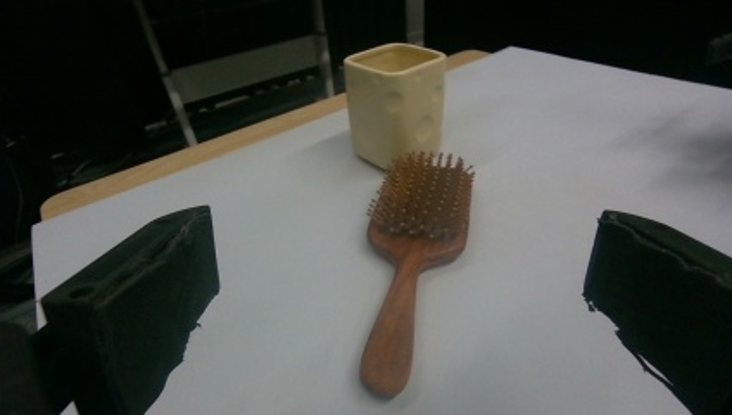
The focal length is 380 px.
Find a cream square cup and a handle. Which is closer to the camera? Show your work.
Cream square cup: at (403, 82), depth: about 34.3 cm
Handle: at (389, 344), depth: about 22.8 cm
Comparison: 22.8 < 34.3
Answer: handle
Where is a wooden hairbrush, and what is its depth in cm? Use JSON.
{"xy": [420, 206], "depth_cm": 31.8}
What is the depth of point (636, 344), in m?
0.077
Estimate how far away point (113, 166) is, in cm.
168.8
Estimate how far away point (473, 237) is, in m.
0.324
